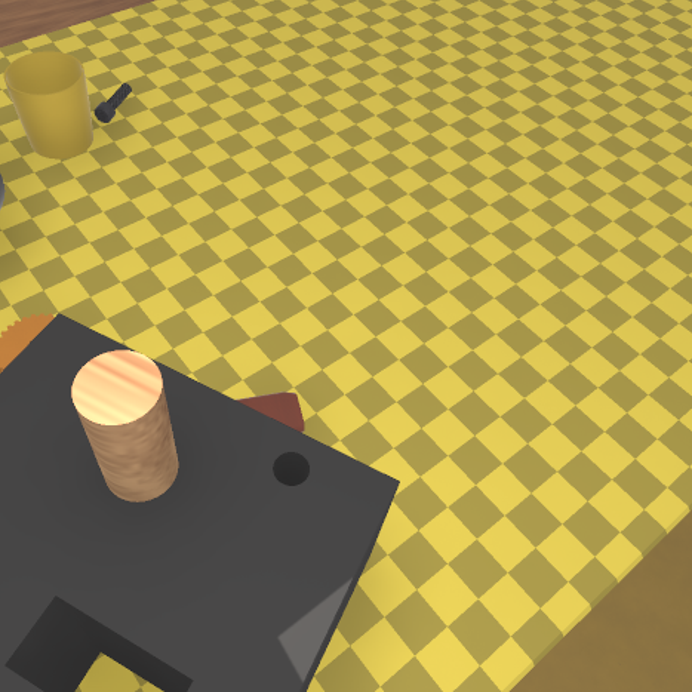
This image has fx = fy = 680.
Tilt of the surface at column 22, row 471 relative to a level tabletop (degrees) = 0
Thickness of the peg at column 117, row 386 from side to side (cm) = 2.6
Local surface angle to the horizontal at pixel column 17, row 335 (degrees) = 0
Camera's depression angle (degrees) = 54
